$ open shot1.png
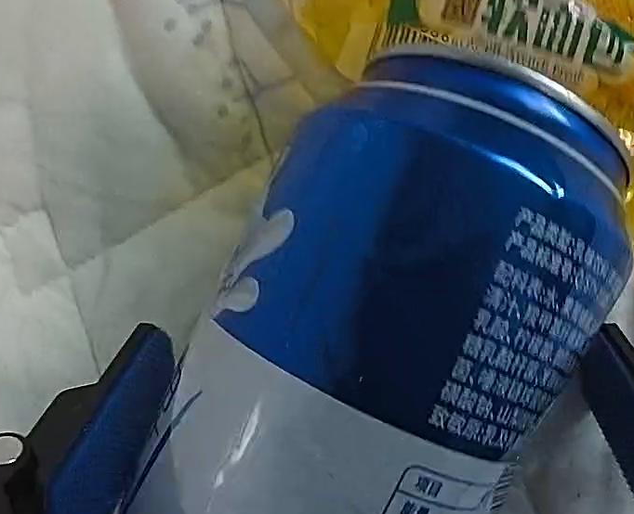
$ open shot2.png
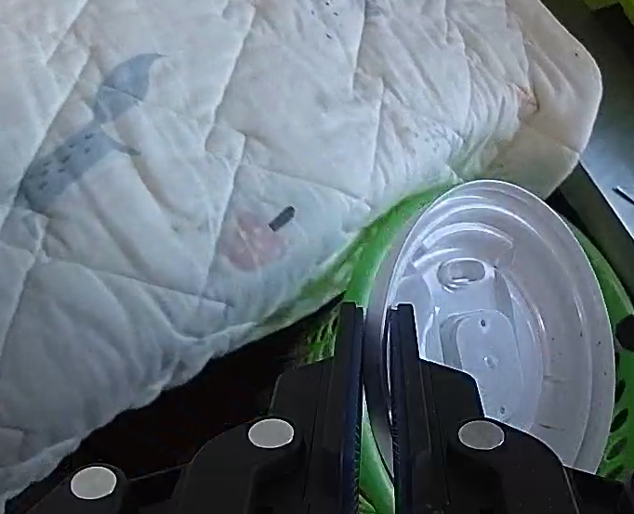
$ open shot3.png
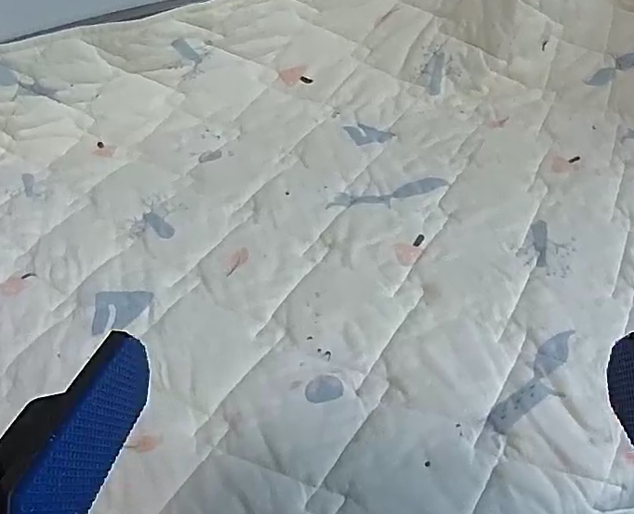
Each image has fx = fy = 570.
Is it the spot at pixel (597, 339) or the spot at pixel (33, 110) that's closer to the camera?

the spot at pixel (597, 339)

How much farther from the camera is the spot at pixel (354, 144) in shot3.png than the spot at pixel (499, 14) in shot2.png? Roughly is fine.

0.13 metres

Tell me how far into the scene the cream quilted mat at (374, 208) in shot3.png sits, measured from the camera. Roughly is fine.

0.45 metres

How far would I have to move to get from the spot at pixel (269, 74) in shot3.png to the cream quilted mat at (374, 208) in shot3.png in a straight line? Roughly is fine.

0.21 metres

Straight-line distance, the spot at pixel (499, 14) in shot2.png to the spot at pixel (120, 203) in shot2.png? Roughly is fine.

0.32 metres

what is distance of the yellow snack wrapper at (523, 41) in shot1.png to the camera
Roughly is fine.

0.08 metres

